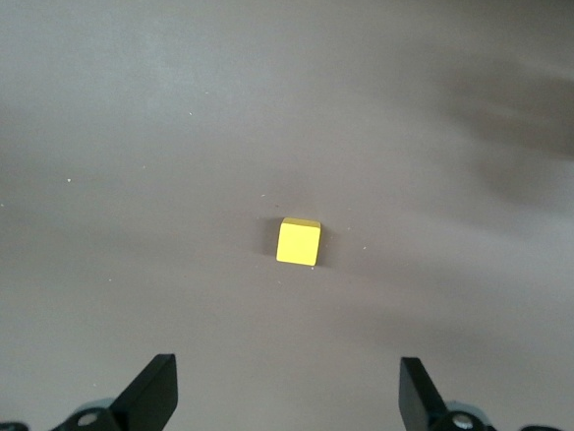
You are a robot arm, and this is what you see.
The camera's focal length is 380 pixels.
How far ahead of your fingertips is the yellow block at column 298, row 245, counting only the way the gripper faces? Approx. 12.8 inches.
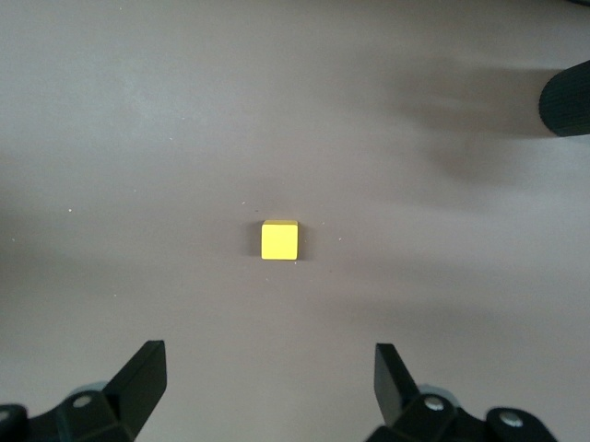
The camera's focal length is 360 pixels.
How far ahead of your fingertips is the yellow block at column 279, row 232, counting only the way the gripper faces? Approx. 13.6 inches.
